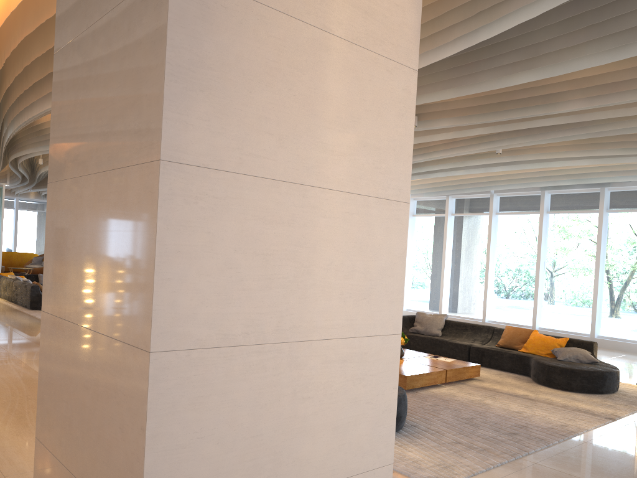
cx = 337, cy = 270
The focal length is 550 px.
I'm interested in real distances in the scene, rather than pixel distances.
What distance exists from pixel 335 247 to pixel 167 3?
3.55 feet

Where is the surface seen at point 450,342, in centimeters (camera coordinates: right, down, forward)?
(188, 119, 921)

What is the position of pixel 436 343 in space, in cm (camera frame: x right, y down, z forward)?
(168, 123, 939)

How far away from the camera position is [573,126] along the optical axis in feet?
24.9

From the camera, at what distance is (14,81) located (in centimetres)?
829

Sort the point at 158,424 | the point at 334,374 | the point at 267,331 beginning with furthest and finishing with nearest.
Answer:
1. the point at 334,374
2. the point at 267,331
3. the point at 158,424

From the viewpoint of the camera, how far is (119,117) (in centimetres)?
204

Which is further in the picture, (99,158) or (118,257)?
(99,158)

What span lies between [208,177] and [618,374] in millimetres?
7144

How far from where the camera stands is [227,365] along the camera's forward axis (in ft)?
6.54

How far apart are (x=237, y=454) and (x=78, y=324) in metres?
0.88

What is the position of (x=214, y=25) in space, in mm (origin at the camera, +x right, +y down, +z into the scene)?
(-419, -839, 1885)

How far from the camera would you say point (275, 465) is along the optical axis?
2.17 meters

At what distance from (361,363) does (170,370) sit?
915 mm

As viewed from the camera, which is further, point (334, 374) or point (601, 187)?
point (601, 187)

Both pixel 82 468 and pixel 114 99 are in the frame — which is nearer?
pixel 114 99

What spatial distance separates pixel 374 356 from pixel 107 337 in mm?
1134

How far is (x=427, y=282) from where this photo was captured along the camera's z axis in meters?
15.9

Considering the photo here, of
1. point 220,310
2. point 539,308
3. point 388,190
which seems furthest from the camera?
point 539,308

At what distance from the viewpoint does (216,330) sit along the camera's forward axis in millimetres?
1954

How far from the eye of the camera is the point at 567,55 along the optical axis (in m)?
5.19

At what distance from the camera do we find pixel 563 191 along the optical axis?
42.3 ft

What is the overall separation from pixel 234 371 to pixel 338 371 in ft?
1.73
